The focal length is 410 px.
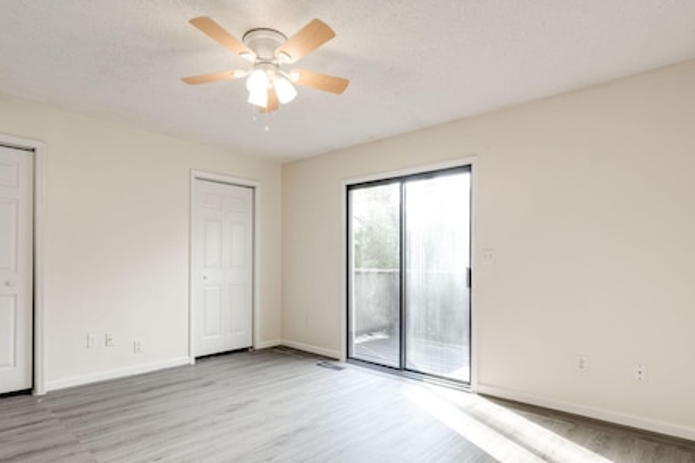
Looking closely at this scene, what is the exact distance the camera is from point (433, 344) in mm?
4187

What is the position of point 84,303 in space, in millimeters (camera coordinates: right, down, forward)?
(-2509, 698, 3759)

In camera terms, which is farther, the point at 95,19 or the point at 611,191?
the point at 611,191

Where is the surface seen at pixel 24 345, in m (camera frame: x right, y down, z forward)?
(-2.86, 1.02, 3.43)

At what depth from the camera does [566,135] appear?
11.2ft

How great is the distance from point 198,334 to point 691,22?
4.87 m

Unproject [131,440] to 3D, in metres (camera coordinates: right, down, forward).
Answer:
(-1.44, 1.39, 2.57)

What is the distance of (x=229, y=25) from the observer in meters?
2.43

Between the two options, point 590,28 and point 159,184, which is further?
point 159,184

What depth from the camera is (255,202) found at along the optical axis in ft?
17.7

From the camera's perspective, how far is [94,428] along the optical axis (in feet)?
9.01

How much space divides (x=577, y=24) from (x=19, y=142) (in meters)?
4.24

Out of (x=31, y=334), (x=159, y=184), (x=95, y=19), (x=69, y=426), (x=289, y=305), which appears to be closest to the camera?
(x=95, y=19)

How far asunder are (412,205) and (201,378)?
2.80 meters

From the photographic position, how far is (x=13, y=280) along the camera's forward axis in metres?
3.41

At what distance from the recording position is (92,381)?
3723 mm

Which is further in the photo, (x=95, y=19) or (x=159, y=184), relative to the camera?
(x=159, y=184)

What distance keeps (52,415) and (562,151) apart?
4466 mm

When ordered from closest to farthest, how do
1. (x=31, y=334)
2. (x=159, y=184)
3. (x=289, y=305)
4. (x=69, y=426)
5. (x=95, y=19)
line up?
(x=95, y=19) → (x=69, y=426) → (x=31, y=334) → (x=159, y=184) → (x=289, y=305)

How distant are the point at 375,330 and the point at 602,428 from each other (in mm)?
2345

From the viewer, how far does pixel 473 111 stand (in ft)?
12.5

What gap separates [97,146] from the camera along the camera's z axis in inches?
156

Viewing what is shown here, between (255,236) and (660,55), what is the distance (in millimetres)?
4260
